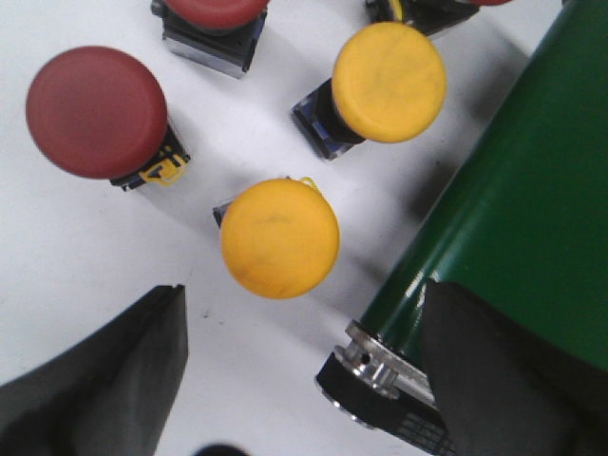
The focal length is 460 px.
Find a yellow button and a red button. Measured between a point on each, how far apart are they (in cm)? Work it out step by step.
Yellow button: at (279, 227), depth ≈ 14.4 cm
Red button: at (96, 109), depth ≈ 13.3 cm
Offset across the image ≈ 6.1 cm
Depth offset = 14.4 - 13.3 = 1.1 cm
Straight-line distance = sqrt(offset across the image^2 + depth offset^2) = sqrt(6.1^2 + 1.1^2) = 6.2 cm
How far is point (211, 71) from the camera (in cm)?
21.1
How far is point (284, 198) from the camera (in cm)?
14.5
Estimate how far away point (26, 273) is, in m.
0.201
